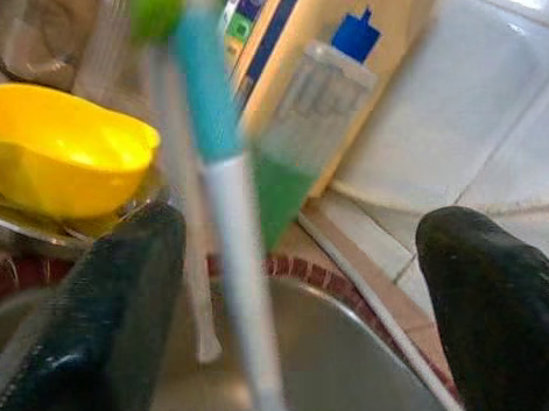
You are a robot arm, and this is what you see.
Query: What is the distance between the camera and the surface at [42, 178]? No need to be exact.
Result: 10 inches
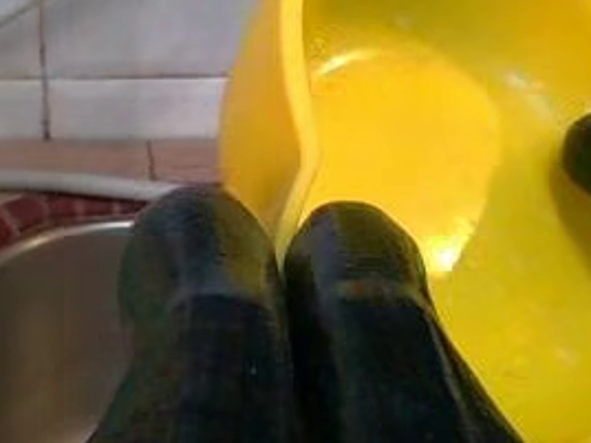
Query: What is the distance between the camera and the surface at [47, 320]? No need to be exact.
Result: 17 inches
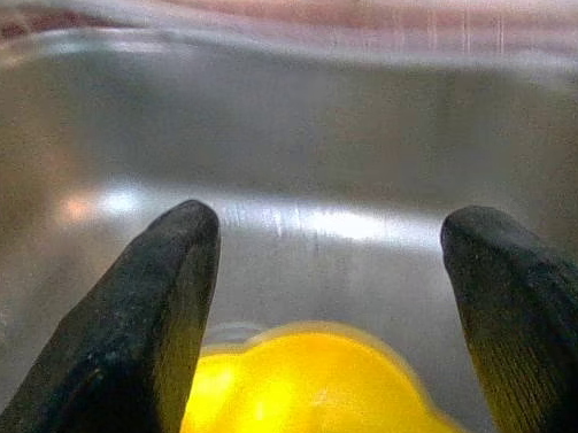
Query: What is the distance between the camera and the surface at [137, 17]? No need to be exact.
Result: 11 inches
